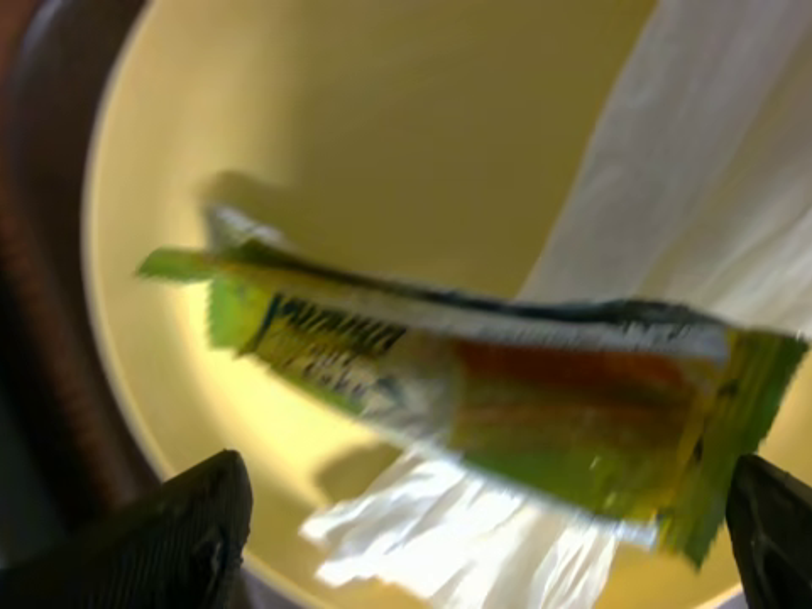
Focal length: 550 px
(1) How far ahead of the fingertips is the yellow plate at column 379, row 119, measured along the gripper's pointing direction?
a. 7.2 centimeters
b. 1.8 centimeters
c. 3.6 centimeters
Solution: a. 7.2 centimeters
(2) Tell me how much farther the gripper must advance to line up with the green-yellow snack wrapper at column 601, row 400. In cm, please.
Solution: 2.0 centimeters
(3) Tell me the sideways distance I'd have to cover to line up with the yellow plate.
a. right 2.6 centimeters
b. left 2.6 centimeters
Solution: b. left 2.6 centimeters
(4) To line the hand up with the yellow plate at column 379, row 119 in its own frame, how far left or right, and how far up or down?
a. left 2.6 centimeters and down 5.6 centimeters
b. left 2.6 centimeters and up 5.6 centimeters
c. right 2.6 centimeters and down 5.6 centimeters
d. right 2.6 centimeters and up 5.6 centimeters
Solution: b. left 2.6 centimeters and up 5.6 centimeters
